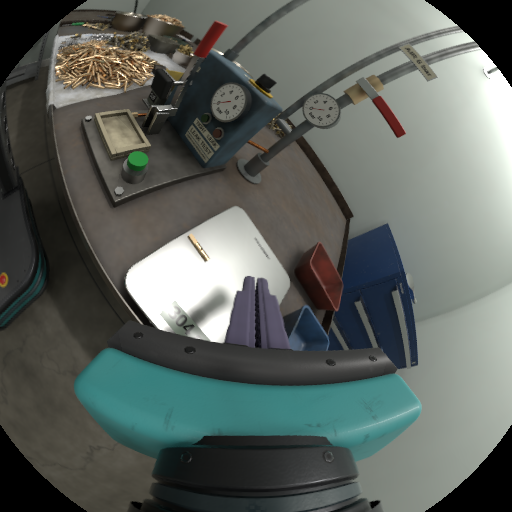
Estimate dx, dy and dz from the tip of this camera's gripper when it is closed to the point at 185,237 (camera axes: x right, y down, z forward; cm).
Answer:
(-8.3, -5.7, 0.4)

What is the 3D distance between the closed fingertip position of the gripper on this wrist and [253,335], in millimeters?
108

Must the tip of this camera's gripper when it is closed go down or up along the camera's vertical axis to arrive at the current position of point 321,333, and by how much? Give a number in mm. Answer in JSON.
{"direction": "down", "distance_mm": 103}

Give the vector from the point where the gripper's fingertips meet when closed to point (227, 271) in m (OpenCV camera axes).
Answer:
(-0.035, -0.015, 0.032)

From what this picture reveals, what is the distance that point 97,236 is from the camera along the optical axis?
0.484 feet

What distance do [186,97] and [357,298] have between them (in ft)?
2.551

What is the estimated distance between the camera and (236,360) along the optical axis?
63mm

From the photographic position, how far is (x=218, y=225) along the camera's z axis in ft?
0.829

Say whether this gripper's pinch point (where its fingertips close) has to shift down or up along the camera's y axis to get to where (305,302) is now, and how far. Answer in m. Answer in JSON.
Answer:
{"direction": "down", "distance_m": 0.063}

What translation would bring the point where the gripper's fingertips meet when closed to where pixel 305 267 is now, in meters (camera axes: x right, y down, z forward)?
(0.096, -0.013, 0.138)

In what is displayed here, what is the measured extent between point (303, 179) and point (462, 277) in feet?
4.063

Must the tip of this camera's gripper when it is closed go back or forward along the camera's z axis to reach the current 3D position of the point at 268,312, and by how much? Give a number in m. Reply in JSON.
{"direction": "back", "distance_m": 0.080}

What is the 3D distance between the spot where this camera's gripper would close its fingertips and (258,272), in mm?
72

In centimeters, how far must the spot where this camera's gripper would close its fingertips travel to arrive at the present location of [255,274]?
6.6

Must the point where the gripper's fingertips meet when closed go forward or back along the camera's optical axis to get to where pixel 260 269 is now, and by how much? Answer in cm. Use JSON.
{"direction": "forward", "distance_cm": 7.6}

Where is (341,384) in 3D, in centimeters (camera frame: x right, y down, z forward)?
(3.2, 4.8, 5.2)

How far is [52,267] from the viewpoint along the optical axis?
0.476m

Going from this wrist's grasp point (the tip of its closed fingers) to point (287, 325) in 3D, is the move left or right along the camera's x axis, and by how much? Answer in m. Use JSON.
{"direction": "right", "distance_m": 0.049}

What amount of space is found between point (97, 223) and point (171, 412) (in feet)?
0.682

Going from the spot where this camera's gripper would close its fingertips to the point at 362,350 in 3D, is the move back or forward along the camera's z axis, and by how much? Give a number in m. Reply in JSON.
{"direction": "back", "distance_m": 0.132}
